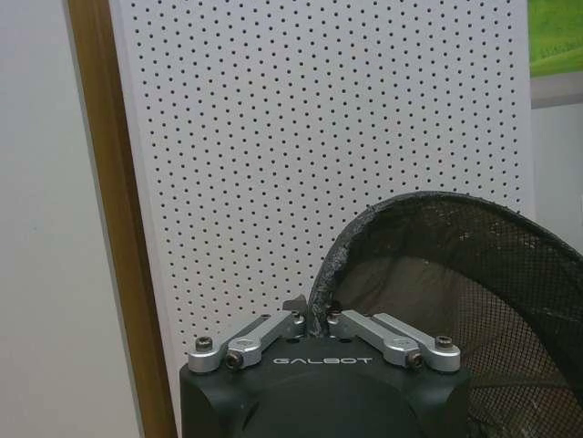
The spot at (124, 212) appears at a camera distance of 55.6 cm.
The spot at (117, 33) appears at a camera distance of 46.9 cm.
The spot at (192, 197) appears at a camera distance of 48.0 cm.
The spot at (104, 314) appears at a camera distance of 53.5 cm.
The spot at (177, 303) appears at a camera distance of 49.9 cm.
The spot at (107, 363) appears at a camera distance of 54.0 cm.
